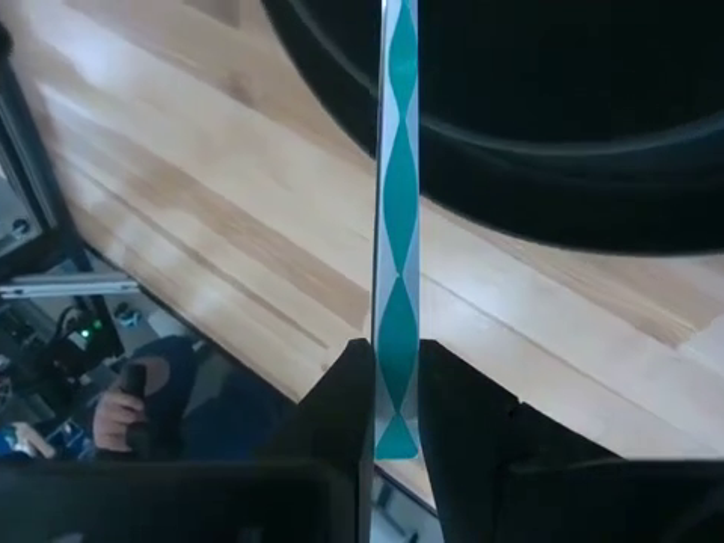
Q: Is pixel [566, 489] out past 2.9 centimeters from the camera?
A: Yes
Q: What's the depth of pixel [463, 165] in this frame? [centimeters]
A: The range from the camera to pixel [463, 165] is 20.6 centimeters.
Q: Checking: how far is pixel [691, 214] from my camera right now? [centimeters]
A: Along the camera's viewing axis, pixel [691, 214] is 16.6 centimeters out.
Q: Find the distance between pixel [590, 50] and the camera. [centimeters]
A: The distance between the lens and pixel [590, 50] is 16.9 centimeters.
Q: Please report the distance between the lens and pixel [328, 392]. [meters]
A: Seen from the camera, pixel [328, 392] lies at a depth of 0.077 meters.
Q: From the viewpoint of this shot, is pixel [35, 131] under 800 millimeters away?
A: Yes
